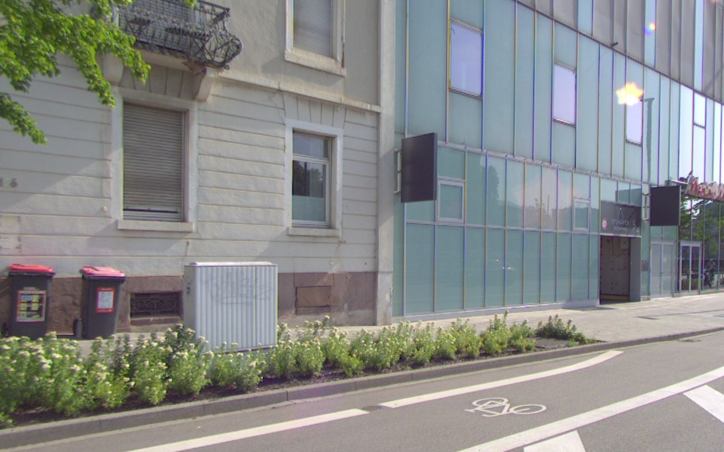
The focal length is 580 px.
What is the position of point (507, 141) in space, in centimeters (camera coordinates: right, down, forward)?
(434, -240, 1734)

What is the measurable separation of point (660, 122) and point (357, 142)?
1625cm

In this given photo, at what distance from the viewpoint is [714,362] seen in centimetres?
911

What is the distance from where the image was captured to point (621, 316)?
1628 centimetres

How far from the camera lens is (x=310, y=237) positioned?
12.5m

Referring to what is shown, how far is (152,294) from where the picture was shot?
10478 mm

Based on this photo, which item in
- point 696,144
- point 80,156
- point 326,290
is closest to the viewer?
point 80,156

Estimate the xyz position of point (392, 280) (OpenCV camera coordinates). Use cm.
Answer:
(73, 126, 1381)

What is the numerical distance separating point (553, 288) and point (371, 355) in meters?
12.2

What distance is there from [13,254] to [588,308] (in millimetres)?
15638

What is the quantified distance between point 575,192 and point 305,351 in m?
14.7

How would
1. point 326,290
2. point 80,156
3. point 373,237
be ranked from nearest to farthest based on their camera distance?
1. point 80,156
2. point 326,290
3. point 373,237

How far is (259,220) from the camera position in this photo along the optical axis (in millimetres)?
11777

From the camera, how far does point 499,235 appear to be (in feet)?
55.5

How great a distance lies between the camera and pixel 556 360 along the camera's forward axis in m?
9.49

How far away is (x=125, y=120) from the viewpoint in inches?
410

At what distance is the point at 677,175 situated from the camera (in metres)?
24.7

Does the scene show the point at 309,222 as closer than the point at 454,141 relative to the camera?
Yes

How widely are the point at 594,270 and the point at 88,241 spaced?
16512 millimetres

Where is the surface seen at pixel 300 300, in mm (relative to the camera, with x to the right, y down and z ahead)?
(-1292, 1511, 12270)

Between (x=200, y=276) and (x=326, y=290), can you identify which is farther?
(x=326, y=290)

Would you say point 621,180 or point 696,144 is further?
point 696,144

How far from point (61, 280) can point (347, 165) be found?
20.4ft
